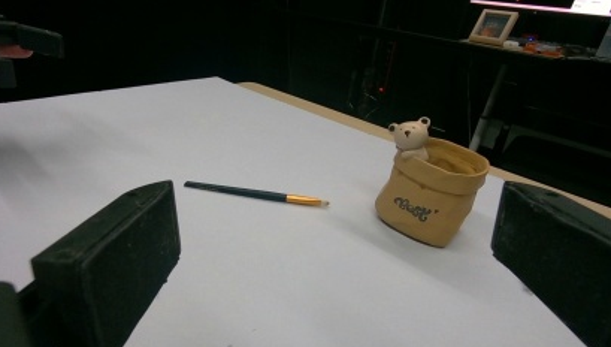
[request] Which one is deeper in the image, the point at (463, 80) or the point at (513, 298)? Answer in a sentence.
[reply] The farther one is the point at (463, 80).
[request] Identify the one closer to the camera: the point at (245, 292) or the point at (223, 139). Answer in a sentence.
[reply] The point at (245, 292) is nearer.
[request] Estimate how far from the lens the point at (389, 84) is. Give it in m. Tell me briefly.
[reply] Looks like 2.128 metres.
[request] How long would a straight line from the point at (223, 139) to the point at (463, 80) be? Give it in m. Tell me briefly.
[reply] Best guess: 1.775 metres.
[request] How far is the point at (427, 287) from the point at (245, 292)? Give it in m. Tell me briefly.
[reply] Close to 0.138 metres.
